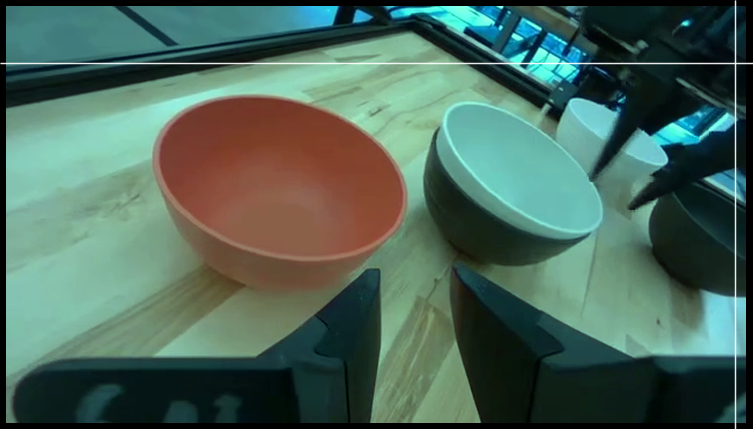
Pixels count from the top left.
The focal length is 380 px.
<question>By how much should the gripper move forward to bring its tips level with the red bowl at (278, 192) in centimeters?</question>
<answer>18.3 cm</answer>
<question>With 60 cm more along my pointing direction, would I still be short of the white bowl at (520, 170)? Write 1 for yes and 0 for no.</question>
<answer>0</answer>
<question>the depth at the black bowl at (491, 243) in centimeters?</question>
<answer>27.7 cm</answer>
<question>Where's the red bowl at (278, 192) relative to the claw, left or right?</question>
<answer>left</answer>
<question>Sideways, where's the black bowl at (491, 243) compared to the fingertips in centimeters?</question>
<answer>right 7.3 cm</answer>
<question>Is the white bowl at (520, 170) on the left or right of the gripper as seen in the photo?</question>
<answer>right</answer>
